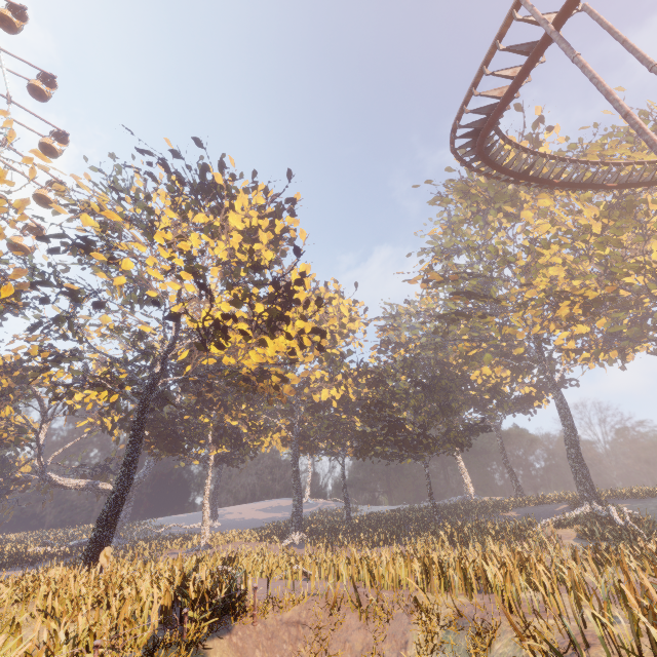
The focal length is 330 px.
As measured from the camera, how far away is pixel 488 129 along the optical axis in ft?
47.2

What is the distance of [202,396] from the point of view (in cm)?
4062

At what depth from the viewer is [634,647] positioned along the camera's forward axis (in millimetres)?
6535

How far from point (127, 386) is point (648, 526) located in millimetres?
40061

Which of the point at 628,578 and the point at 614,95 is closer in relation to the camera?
the point at 614,95

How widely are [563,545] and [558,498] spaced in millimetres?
22930

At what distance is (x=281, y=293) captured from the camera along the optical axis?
23828 millimetres

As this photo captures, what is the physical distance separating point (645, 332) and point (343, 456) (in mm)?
38650

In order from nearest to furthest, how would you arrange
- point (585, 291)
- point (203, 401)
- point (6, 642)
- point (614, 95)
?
point (614, 95) < point (6, 642) < point (585, 291) < point (203, 401)

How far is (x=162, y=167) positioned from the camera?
23531mm

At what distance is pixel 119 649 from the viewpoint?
805 cm

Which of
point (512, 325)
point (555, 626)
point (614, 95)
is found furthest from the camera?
point (512, 325)

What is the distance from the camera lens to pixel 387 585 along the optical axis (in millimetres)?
12148

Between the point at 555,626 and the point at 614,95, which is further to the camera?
the point at 555,626

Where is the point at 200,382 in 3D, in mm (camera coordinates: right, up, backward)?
(-12091, -5099, -31078)

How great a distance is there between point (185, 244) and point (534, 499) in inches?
1889

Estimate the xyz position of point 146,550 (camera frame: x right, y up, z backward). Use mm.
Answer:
(-21199, -25857, -38219)

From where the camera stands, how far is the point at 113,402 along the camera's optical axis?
93.0 ft

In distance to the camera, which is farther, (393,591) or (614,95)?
(393,591)

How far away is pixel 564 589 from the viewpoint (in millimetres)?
12141

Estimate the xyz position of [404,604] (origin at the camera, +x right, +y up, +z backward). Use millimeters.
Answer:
(2450, -8830, -10523)

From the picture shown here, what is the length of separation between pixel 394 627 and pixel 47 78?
49.1m

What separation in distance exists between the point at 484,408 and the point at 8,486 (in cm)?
7572
